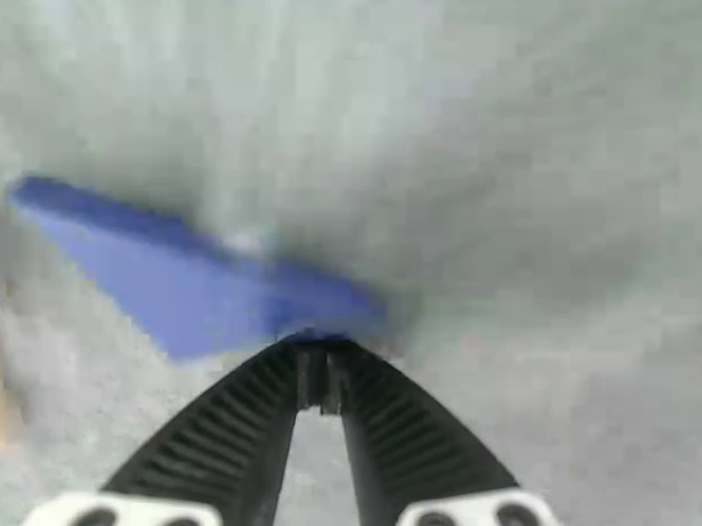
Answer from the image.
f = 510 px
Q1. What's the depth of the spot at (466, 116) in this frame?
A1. ~9.1 cm

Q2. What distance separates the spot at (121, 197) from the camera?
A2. ~10.6 cm

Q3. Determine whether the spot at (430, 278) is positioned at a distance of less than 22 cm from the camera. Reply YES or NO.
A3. YES

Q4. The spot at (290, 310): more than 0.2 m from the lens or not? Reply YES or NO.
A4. NO

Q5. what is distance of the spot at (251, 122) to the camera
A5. ~9.5 cm

